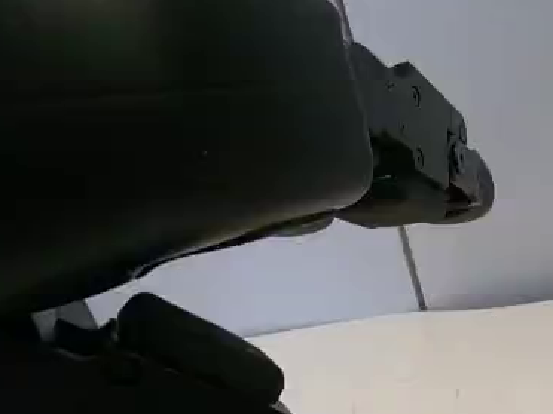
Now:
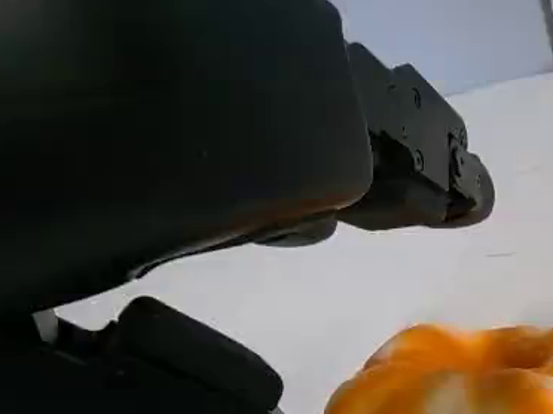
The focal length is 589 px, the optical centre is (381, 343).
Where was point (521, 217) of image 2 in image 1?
[400, 409]
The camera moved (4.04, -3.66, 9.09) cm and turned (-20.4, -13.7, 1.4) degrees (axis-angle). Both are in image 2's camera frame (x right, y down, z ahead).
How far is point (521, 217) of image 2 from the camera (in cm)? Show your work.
Match in image 1: (400, 409)
Lens distortion: small
Corrected for the turn = (400, 409) rotated by (20.4, 13.7, -1.4) degrees = (548, 191)
Shift in x = 548 - 521 = 27 px
Pixels from centre = 548 - 381 = 167 px
Depth = (focal length × move right - pixels from centre × move ahead) / shift = (589 × 4.04 - 167 × 9.09) / 27 = (2379.56 - 1518.03) / 27 = 861.53 / 27 = 31.9 cm
